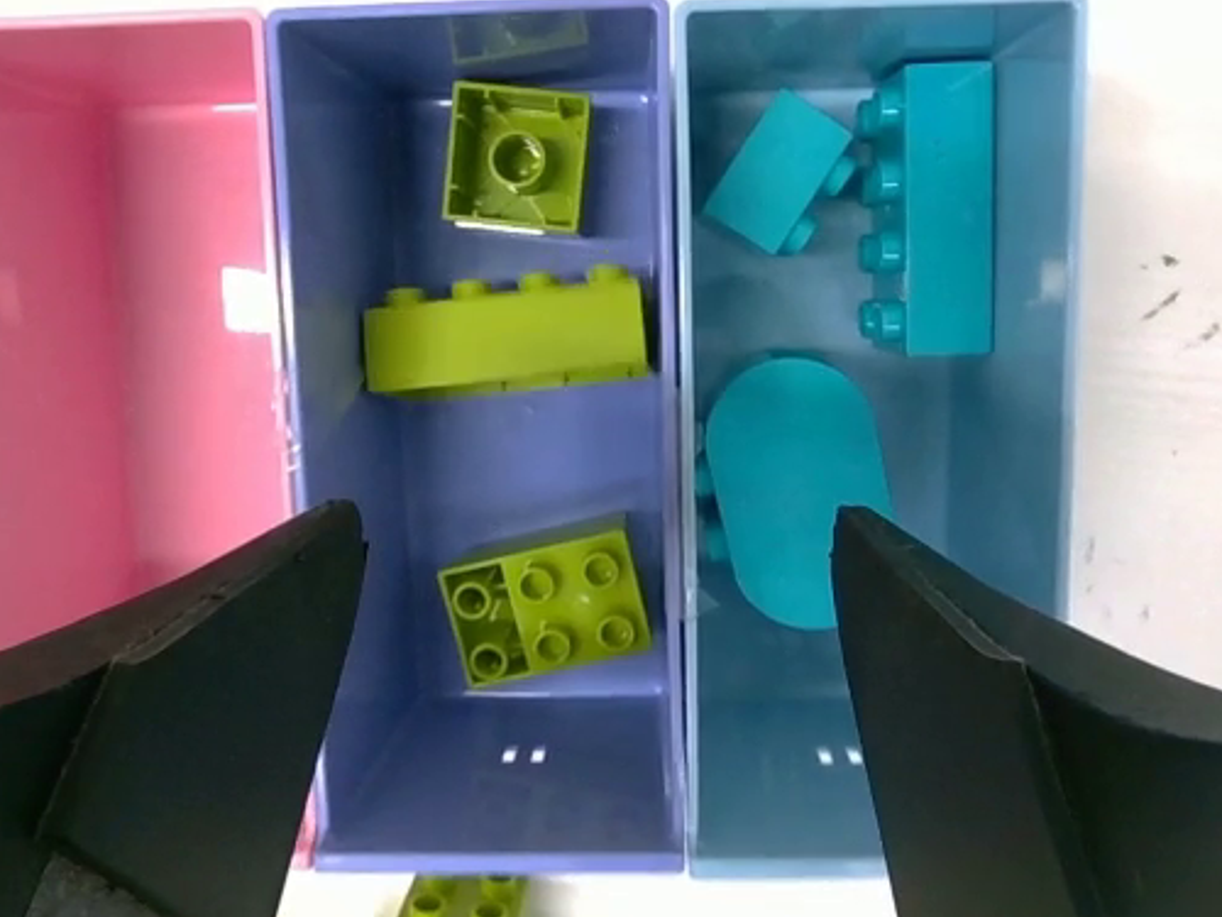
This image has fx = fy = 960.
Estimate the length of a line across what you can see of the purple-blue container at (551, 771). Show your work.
Actual size ≈ 16.4 cm
Opposite edges: (467, 3), (489, 869)
Size in pixels = √((489 - 467)² + (869 - 3)²) = 866 px
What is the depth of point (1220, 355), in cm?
24.5
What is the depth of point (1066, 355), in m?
0.178
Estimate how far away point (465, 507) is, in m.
0.252
